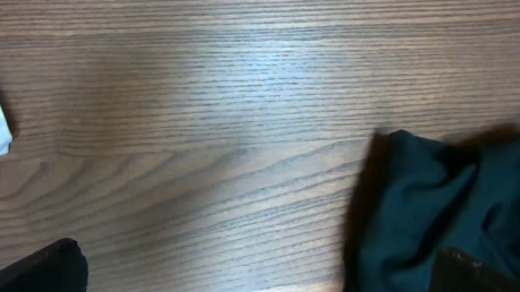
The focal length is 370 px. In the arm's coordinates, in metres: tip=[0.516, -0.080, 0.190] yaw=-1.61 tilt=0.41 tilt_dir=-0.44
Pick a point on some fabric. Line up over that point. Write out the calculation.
Fabric: pixel (489, 200)
Going straight down, the gripper lands at: (213, 153)
Offset right in the picture ≈ 0.208 m
Offset up in the picture ≈ -0.033 m
Picture right, in the arm's axes = (cos(yaw), sin(yaw)) = (cos(-1.61), sin(-1.61)) = (-0.039, -0.999)
Picture up, in the arm's axes = (-sin(yaw), cos(yaw)) = (0.999, -0.039)
Move = offset right · picture right + offset up · picture up = 0.208 · (-0.039, -0.999) + (-0.033) · (0.999, -0.039) = (-0.041, -0.207) m
Target = tip + move = (0.516, -0.080) + (-0.041, -0.207) = (0.475, -0.287) m
Distance to move = √((-0.041)² + (-0.207)²) = 0.211 m
Lined up before moving (within 0.02 m)? 0.211 ≥ 0.02, so no
